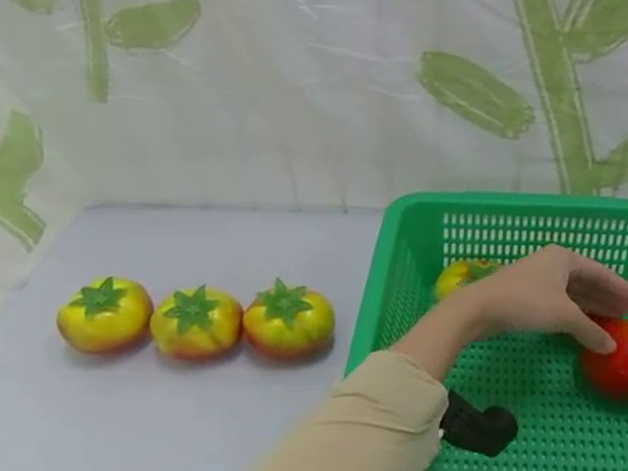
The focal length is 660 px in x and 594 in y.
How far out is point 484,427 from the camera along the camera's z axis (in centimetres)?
38.7

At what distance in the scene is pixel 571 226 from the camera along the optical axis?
547mm

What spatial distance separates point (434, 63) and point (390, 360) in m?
0.333

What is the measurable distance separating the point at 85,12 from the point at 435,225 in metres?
0.353

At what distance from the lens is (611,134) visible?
57.9 centimetres

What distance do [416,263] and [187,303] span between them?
194 millimetres

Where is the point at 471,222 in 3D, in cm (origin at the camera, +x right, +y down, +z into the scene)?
(13.8, -1.3, 57.0)

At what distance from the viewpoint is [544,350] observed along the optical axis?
54.1 centimetres

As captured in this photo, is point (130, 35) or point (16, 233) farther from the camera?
point (16, 233)

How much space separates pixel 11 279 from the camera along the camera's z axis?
69.0 cm

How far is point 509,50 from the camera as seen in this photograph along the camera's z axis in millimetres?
554

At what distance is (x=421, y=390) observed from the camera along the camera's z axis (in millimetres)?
358

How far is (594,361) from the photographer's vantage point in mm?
478

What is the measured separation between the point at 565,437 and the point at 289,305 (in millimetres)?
251

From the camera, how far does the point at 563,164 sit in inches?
24.51

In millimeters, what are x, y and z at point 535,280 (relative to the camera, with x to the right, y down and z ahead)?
(149, 34, 429)

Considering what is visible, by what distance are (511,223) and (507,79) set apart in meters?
0.144

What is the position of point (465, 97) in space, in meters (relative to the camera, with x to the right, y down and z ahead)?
(0.139, -0.142, 0.598)

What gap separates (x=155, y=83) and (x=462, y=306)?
39.7cm
